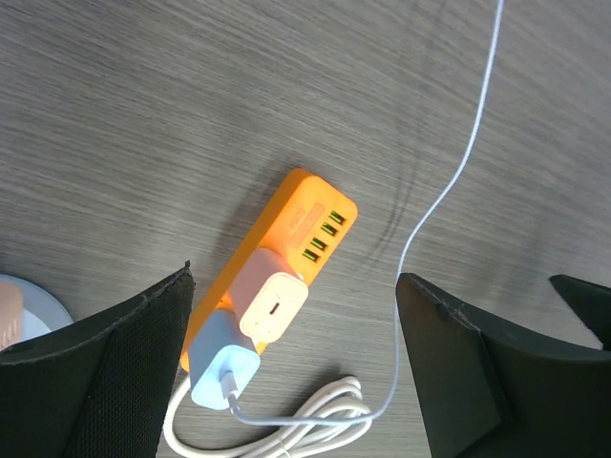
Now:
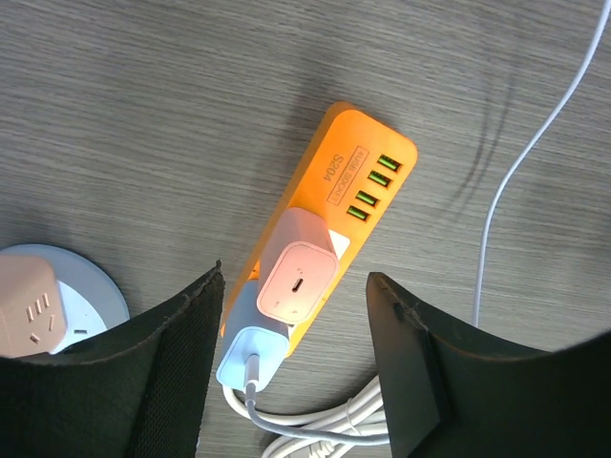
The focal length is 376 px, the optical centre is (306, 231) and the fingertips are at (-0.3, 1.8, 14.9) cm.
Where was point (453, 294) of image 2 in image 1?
[370, 326]
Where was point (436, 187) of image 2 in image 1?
[362, 239]
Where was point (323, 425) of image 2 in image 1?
[257, 454]
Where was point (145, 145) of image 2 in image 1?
[130, 185]
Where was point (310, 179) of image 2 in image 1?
[278, 226]
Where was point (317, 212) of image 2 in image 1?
[281, 253]
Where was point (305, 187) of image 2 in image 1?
[274, 232]
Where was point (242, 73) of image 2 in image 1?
[226, 137]
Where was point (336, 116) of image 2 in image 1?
[302, 179]
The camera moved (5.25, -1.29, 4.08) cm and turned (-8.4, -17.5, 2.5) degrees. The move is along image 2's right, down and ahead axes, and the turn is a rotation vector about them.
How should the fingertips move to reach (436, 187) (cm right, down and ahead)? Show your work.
Match in image 1: (362, 239)
Lens distortion: small
With the camera's turn undone = (362, 239) rotated by (8.4, 17.5, -2.5) degrees = (489, 176)
Parallax in x = 489 - 436 = 53 px
Pixels from centre = 489 - 306 = 183 px
Depth = (focal length * move right - pixels from centre * move ahead) / parallax = (376 * 5.25 - 183 * 4.08) / 53 = (1974 - 746.64) / 53 = 1227.36 / 53 = 23.2 cm
Right of the camera = (x - centre x) * depth / focal length = (436 - 306) * 23.2 / 376 = 8.0 cm
Down from the camera = (y - centre y) * depth / focal length = (187 - 231) * 23.2 / 376 = -2.7 cm
From the fingertips = (right, down, depth) - fingertips = (8.0, -2.7, 23.2) - (-0.3, 1.8, 14.9) = (8.3, -4.5, 8.3) cm
Between the fingers? no
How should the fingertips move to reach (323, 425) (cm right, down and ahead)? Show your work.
Match in image 1: (257, 454)
Lens distortion: small
With the camera's turn undone = (257, 454) rotated by (8.4, 17.5, -2.5) degrees = (380, 386)
Parallax in x = 380 - 323 = 57 px
Pixels from centre = 380 - 306 = 74 px
Depth = (focal length * move right - pixels from centre * move ahead) / parallax = (376 * 5.25 - 74 * 4.08) / 57 = (1974 - 301.92) / 57 = 1672.08 / 57 = 29.3 cm
Right of the camera ~ 1.3 cm
Down from the camera ~ 15.3 cm
From the fingertips = (right, down, depth) - fingertips = (1.3, 15.3, 29.3) - (-0.3, 1.8, 14.9) = (1.6, 13.5, 14.4) cm
Between the fingers? no
